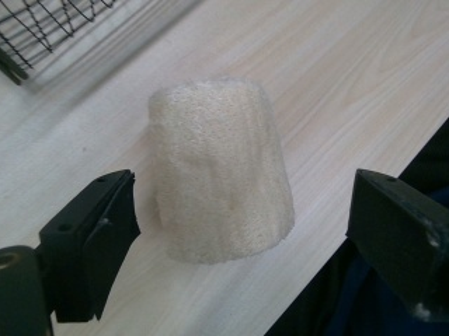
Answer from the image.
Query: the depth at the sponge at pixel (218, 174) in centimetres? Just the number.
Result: 12.6
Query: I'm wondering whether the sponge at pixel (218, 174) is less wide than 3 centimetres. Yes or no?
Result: No.
